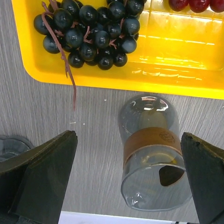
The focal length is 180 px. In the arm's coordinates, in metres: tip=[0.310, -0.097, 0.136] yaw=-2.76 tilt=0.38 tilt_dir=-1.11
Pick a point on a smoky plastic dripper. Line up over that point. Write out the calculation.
Smoky plastic dripper: pixel (1, 148)
Where the gripper would land: (131, 84)
Error right in the picture ≈ -0.217 m
Error up in the picture ≈ -0.110 m
Picture right, in the arm's axes = (cos(yaw), sin(yaw)) = (cos(-2.76), sin(-2.76)) = (-0.928, -0.372)
Picture up, in the arm's axes = (-sin(yaw), cos(yaw)) = (0.372, -0.928)
Move = error right × picture right + error up × picture up = -0.217 × (-0.928, -0.372) + (-0.110) × (0.372, -0.928) = (0.160, 0.183) m
Goal = tip + move = (0.310, -0.097) + (0.160, 0.183) = (0.470, 0.086) m
Length of the move = √(0.160² + 0.183²) = 0.243 m
Already lined up (within 0.02 m)? 0.243 ≥ 0.02, so no
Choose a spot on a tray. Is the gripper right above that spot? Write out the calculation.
Tray: pixel (202, 88)
Where the gripper would land: (131, 84)
Error right in the picture ≈ 0.077 m
Error up in the picture ≈ 0.017 m (measured in the arm's xy plane; from this camera angle, the point appears below the landing spot)
Picture right, in the arm's axes = (cos(yaw), sin(yaw)) = (cos(-2.76), sin(-2.76)) = (-0.928, -0.372)
Picture up, in the arm's axes = (-sin(yaw), cos(yaw)) = (0.372, -0.928)
Move = error right × picture right + error up × picture up = 0.077 × (-0.928, -0.372) + 0.017 × (0.372, -0.928) = (-0.065, -0.044) m
Goal = tip + move = (0.310, -0.097) + (-0.065, -0.044) = (0.245, -0.141) m
Length of the move = √((-0.065)² + (-0.044)²) = 0.078 m
Lined up (within 0.02 m)? 0.078 ≥ 0.02, so no
